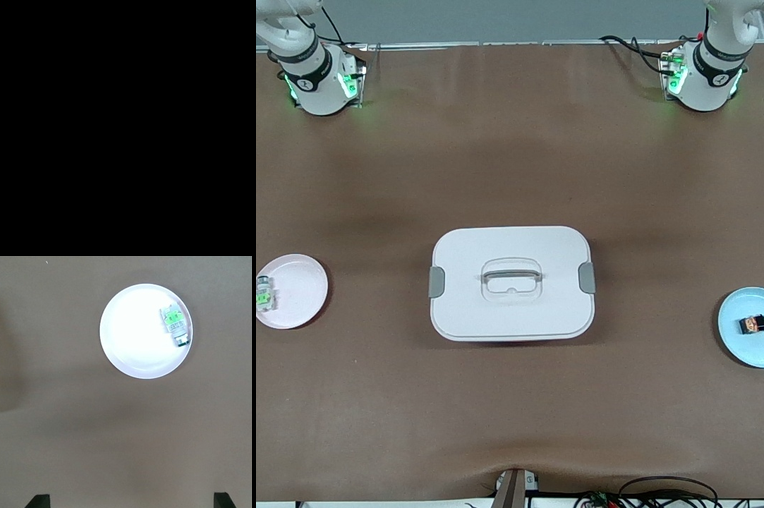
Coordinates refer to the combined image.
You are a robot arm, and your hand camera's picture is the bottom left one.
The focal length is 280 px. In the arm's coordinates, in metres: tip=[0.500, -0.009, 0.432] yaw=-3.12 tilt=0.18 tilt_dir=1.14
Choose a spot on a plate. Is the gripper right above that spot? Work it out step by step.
Plate: pixel (132, 332)
Where the gripper would land: (159, 369)
Error right in the image ≈ -0.054 m
Error up in the image ≈ 0.075 m
Image right, in the arm's axes = (cos(yaw), sin(yaw)) = (cos(-3.12), sin(-3.12)) = (-1.000, -0.022)
Image up, in the arm's axes = (-sin(yaw), cos(yaw)) = (0.022, -1.000)
Move = error right × image right + error up × image up = -0.054 × (-1.000, -0.022) + 0.075 × (0.022, -1.000) = (0.056, -0.074) m
Target = tip + move = (0.500, -0.009) + (0.056, -0.074) = (0.556, -0.083) m
Length of the move = √(0.056² + (-0.074)²) = 0.093 m
Lined up (within 0.02 m)? 0.093 ≥ 0.02, so no
